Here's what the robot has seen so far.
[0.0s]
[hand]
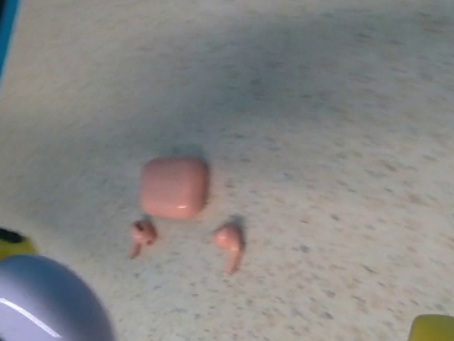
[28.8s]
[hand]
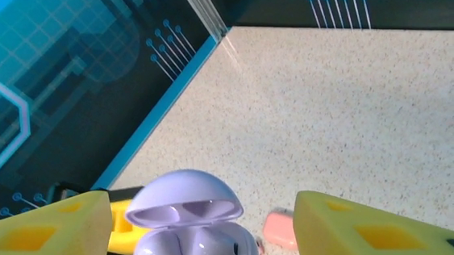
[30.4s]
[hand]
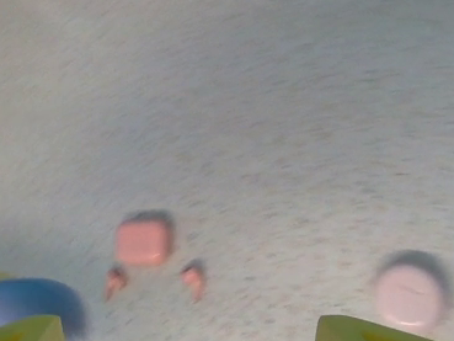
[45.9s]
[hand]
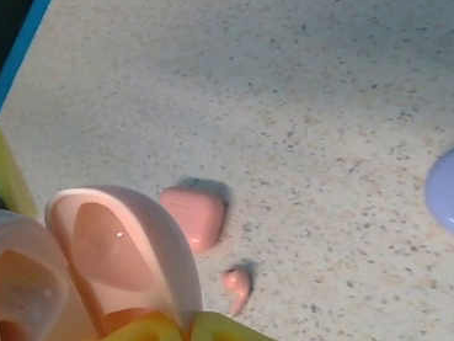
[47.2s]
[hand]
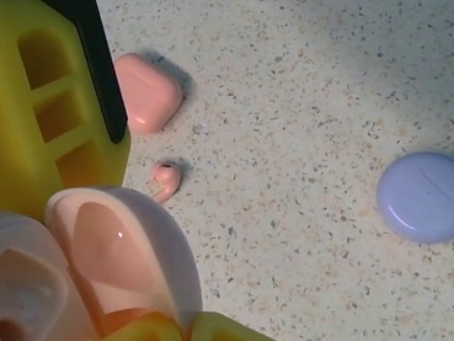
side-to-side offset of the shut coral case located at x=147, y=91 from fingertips 26 mm left
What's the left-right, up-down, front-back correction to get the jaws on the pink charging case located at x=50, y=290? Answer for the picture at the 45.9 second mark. 24 mm left, then 16 mm up, then 5 mm back
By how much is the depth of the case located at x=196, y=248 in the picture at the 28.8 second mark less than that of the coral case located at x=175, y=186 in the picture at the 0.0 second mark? 227 mm
